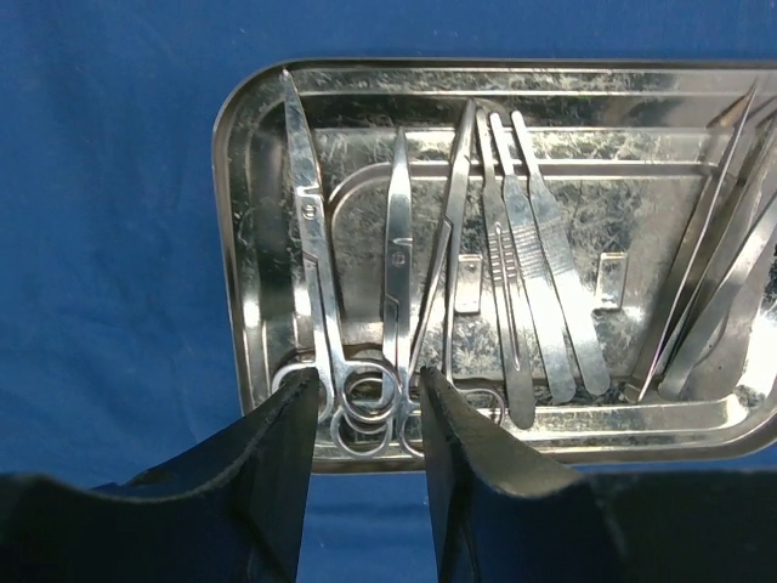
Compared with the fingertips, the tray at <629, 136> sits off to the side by 3.8 in right.
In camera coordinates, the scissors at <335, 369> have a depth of 7.8 in.
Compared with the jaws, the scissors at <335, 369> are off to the left.
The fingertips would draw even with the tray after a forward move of 3.2 in.
